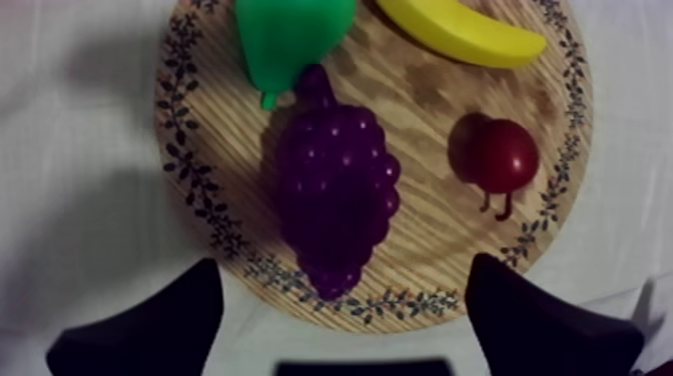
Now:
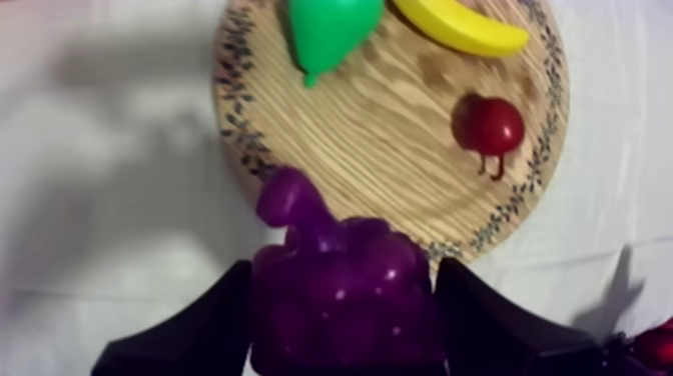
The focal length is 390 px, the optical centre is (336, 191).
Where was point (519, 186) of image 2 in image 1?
[530, 224]
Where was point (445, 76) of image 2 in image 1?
[441, 92]
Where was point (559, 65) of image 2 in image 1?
[581, 78]
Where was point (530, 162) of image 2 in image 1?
[544, 195]
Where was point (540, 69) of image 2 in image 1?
[559, 82]
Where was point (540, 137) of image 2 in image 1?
[557, 165]
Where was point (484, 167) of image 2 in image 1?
[488, 203]
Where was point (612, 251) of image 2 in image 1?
[633, 287]
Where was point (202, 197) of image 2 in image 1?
[149, 238]
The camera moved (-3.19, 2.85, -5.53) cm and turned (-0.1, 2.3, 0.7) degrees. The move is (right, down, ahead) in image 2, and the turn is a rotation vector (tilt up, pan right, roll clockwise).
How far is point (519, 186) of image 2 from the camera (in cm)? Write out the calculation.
Match in image 1: (530, 224)
Lens distortion: too large to triangulate
Estimated depth ~ 34.0 cm
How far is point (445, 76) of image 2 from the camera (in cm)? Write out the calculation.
Match in image 1: (441, 92)
Lens distortion: too large to triangulate
Estimated depth ~ 31.1 cm
